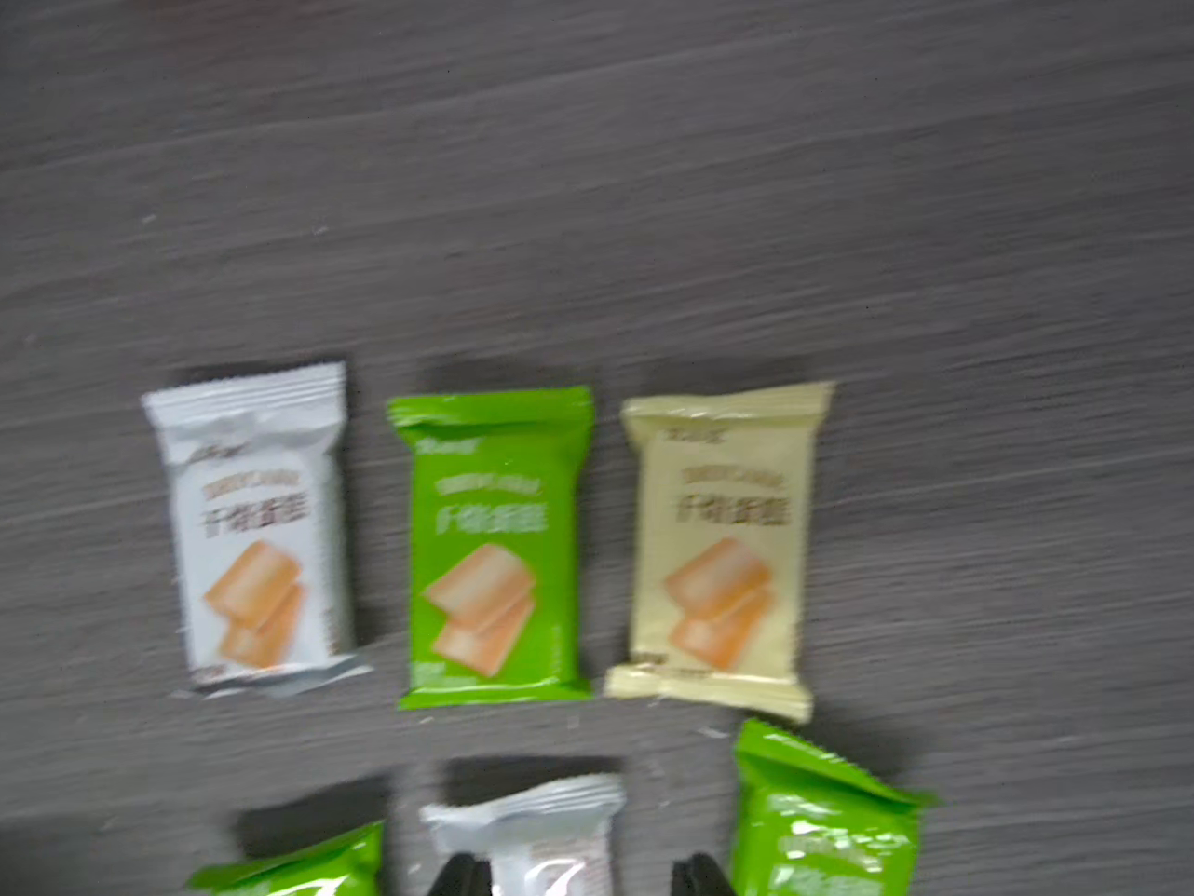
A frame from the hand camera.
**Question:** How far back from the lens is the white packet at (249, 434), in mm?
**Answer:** 179 millimetres

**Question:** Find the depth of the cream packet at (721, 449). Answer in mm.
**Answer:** 167 millimetres

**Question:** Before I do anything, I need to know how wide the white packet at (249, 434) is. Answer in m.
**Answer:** 0.046 metres

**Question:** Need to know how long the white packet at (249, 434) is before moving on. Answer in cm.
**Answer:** 8.5 centimetres

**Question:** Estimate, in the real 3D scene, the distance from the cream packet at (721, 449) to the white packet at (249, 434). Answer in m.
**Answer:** 0.133 metres

